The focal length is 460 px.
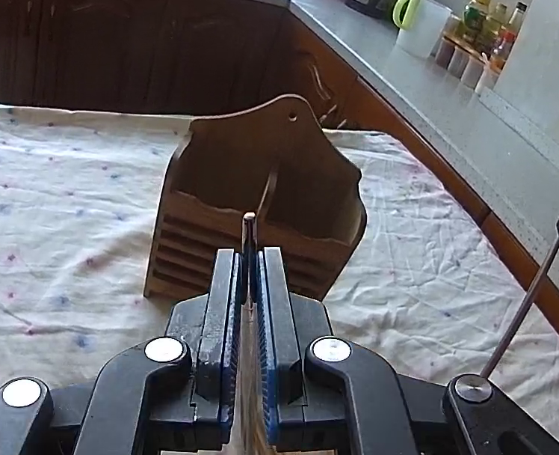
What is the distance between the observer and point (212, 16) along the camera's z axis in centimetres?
121.6

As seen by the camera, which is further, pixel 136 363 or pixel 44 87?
pixel 44 87

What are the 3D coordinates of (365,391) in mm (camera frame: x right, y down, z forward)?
(14, 28, 73)

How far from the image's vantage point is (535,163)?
0.825 m

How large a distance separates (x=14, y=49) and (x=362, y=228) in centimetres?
119.9

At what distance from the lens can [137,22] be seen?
1154 mm

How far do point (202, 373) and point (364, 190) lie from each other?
1.887 ft

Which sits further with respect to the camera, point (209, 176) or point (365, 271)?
point (365, 271)

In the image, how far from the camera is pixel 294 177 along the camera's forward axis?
14.49 inches

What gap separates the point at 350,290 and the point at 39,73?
1137mm

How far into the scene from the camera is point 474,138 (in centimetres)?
80.1

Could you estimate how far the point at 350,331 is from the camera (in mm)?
429

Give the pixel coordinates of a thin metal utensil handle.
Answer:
[247, 364]

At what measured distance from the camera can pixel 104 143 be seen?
51.6 centimetres

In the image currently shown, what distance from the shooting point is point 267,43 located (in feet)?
4.372

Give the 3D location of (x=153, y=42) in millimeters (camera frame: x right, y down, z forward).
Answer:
(-362, -526, 1215)

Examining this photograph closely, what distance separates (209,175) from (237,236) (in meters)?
0.061

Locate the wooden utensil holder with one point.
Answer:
(265, 211)

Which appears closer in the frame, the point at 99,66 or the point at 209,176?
the point at 209,176
